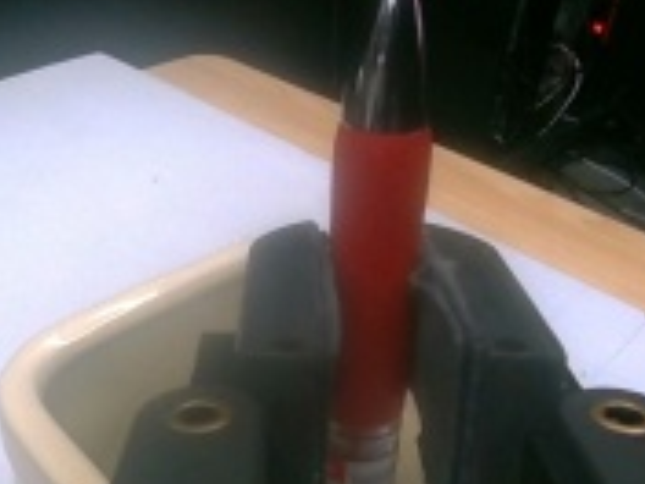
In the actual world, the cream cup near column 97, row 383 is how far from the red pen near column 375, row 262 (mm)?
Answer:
81 mm
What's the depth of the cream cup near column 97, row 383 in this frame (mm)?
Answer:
151 mm
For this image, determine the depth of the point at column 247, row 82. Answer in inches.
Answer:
22.4 in
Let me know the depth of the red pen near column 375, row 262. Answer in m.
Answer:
0.090 m
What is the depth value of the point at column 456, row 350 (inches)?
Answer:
3.1 in
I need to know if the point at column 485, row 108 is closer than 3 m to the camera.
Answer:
yes
